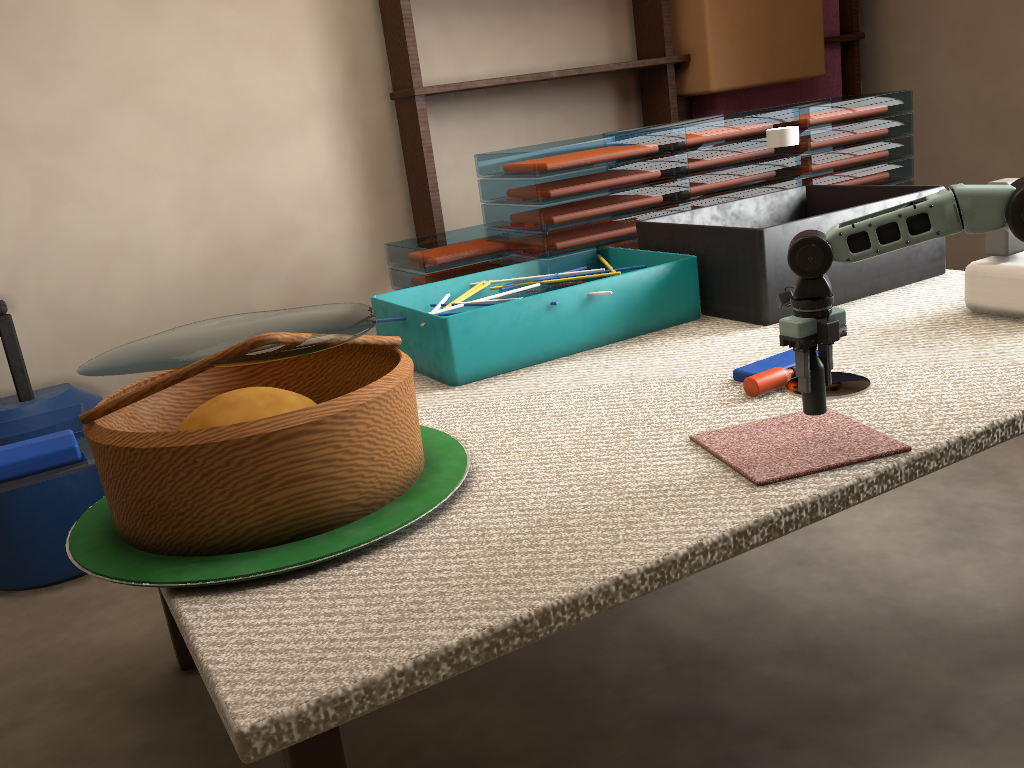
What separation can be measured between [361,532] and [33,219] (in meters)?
2.434

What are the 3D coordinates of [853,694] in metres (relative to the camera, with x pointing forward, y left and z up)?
(2.169, -0.771, -0.701)

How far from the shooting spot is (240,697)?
1.180 metres

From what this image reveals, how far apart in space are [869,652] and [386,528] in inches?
53.90

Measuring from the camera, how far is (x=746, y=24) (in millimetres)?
4228

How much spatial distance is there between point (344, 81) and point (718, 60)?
162.5 centimetres

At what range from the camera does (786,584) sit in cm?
266.9

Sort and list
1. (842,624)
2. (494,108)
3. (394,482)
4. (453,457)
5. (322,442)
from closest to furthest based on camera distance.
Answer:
(322,442), (394,482), (453,457), (842,624), (494,108)

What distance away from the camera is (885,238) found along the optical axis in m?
1.538

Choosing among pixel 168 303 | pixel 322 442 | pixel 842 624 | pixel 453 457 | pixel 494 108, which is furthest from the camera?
pixel 494 108

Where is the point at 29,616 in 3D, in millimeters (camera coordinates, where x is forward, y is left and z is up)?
(3108, 1560, -752)

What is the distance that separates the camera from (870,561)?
2729mm

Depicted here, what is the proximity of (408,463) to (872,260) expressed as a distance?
1.619 metres

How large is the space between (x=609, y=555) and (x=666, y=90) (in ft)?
10.866

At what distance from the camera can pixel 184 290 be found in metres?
3.641

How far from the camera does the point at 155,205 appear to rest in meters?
3.537

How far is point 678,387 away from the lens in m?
2.142

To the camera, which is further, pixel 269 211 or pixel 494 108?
pixel 494 108

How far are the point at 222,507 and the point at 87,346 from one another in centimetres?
230.0

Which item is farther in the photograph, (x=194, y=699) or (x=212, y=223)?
(x=212, y=223)

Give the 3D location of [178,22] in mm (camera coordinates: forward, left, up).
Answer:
(3463, 1201, 1302)

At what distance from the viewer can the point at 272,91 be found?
3665mm

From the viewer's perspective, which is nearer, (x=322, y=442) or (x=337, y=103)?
(x=322, y=442)
